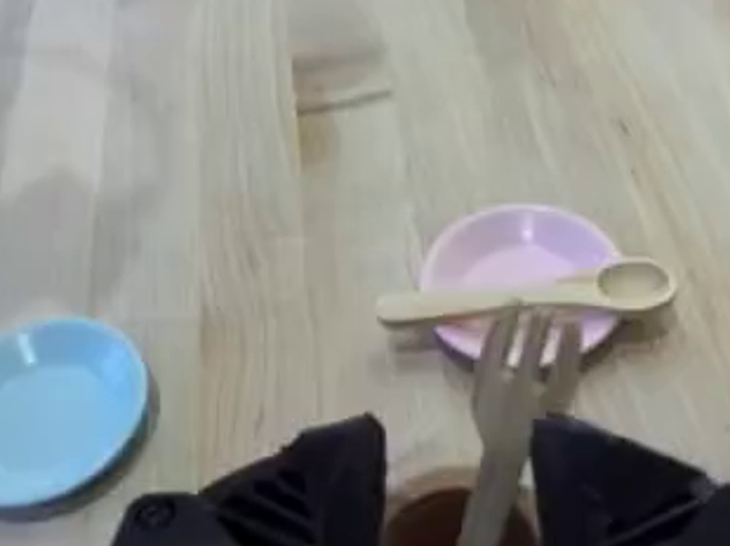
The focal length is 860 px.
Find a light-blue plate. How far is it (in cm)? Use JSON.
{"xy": [43, 401], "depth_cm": 32.0}
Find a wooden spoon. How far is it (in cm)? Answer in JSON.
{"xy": [627, 288], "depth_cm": 31.7}
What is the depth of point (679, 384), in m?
0.31
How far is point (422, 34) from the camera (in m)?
0.43
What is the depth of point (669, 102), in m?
0.39
